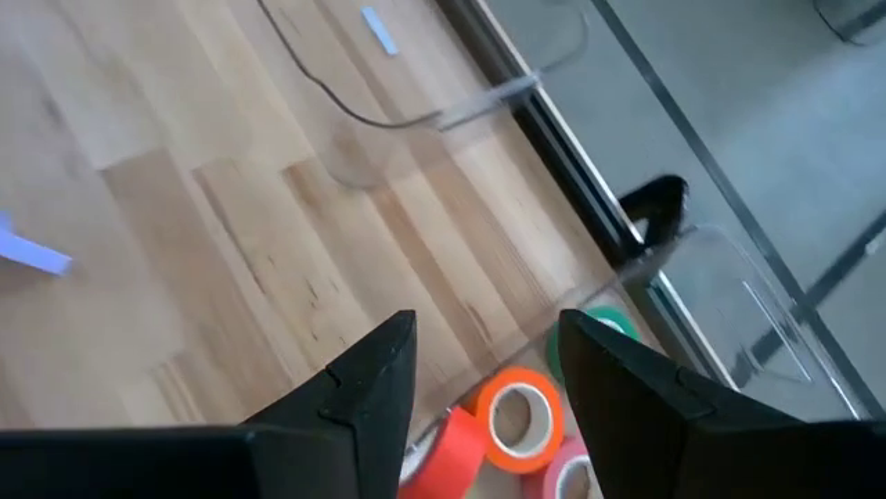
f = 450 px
<question>lateral offset of the orange tape roll located at x=517, y=416 from the gripper fingers?
Options: right 3.3 cm | left 3.3 cm</question>
<answer>right 3.3 cm</answer>
<question>To get the orange tape roll located at x=517, y=416 straight ahead of the gripper, up or down in its camera view?
Options: up | down</question>
<answer>down</answer>
<question>How far forward of the tool tip is the orange tape roll located at x=517, y=416, along the tool axis?
Options: 20.6 cm | 14.5 cm</question>
<answer>14.5 cm</answer>
